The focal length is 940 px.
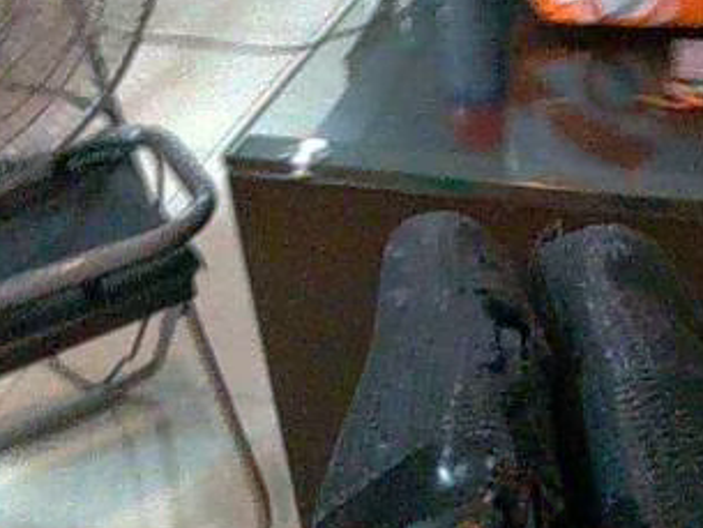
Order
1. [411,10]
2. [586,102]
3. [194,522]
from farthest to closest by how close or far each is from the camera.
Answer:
1. [194,522]
2. [411,10]
3. [586,102]

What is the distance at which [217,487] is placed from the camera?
0.952 m

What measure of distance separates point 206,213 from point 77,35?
15.1 centimetres

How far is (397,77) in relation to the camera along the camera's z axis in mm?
559

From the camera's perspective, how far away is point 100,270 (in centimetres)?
66.0

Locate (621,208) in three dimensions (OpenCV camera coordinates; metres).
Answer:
(0.128, -0.026, 0.432)

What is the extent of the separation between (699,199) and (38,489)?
2.550 feet

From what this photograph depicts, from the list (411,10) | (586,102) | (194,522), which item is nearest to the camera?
(586,102)

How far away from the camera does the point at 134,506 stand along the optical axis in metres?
0.953

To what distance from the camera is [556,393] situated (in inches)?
2.67

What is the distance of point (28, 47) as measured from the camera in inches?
24.43

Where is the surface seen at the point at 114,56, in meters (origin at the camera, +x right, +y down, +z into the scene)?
(-0.158, -0.140, 0.637)

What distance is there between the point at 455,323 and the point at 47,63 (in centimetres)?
61.4

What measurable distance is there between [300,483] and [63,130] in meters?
0.297

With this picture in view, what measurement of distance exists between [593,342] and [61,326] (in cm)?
62.2

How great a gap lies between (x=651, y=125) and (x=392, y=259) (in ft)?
1.362

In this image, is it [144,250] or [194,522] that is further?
[194,522]

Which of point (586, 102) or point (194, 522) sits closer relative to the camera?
point (586, 102)

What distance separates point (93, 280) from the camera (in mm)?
661

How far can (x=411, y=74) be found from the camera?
0.559m

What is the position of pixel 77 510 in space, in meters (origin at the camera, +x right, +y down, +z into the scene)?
(-0.261, 0.235, 0.960)

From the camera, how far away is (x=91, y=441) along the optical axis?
1023 mm
